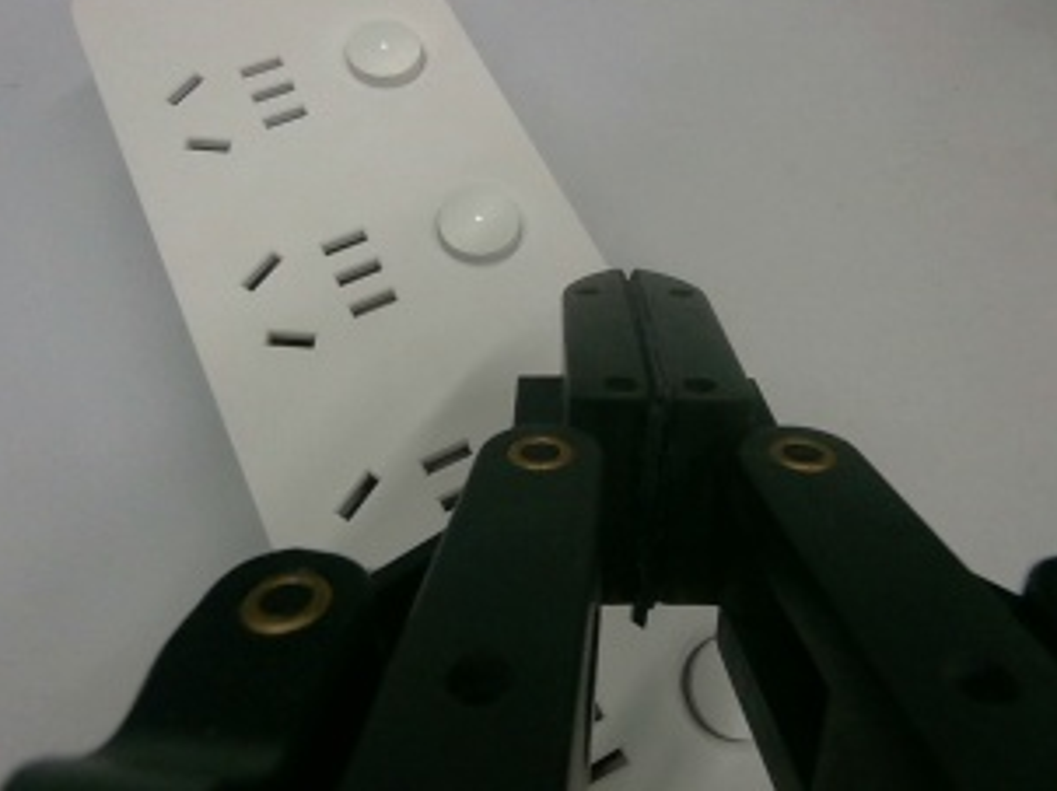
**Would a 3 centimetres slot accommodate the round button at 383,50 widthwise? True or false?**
True.

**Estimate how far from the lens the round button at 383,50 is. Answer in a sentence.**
In this image, the depth of the round button at 383,50 is roughly 14.5 centimetres.

